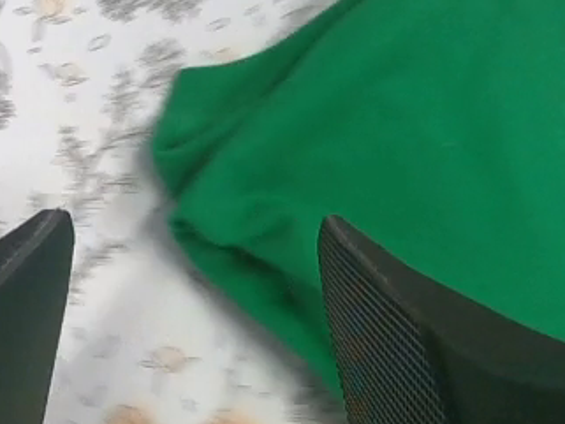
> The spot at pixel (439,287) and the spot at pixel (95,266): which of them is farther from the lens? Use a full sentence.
Depth comparison of the spot at pixel (439,287) and the spot at pixel (95,266): the farther is the spot at pixel (95,266).
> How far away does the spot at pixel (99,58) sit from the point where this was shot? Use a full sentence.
The depth of the spot at pixel (99,58) is 24.7 centimeters.
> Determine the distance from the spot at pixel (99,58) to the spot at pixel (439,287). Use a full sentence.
The vector from the spot at pixel (99,58) to the spot at pixel (439,287) has a length of 18.1 centimeters.
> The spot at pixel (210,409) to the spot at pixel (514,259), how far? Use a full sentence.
The direct distance between the spot at pixel (210,409) and the spot at pixel (514,259) works out to 15.1 centimeters.
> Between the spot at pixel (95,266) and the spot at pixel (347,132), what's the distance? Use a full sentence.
The direct distance between the spot at pixel (95,266) and the spot at pixel (347,132) works out to 10.8 centimeters.
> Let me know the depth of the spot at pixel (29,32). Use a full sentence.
Looking through the camera, the spot at pixel (29,32) is about 23.4 centimeters away.
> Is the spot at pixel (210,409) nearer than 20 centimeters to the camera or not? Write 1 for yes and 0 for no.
0
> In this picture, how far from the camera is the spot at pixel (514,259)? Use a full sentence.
The spot at pixel (514,259) sits 32.0 centimeters from the camera.
